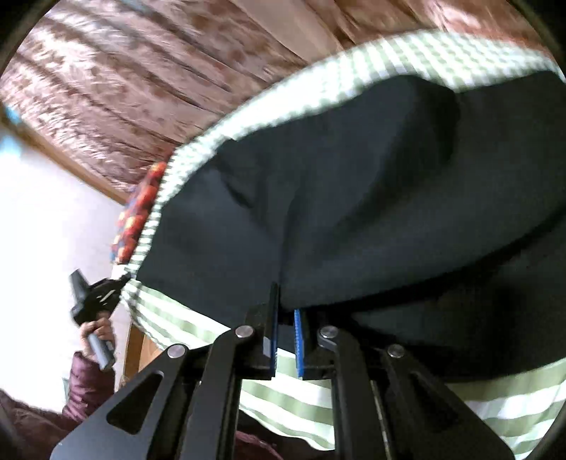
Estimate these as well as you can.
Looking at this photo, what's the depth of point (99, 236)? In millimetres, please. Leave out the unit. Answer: 1355
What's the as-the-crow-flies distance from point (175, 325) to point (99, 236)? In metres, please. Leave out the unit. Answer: 1.797
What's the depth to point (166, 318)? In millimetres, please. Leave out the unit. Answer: 266
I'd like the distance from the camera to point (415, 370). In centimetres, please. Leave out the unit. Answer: 5.4
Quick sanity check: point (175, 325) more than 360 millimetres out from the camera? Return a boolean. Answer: false
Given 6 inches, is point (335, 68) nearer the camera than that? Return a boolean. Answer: false
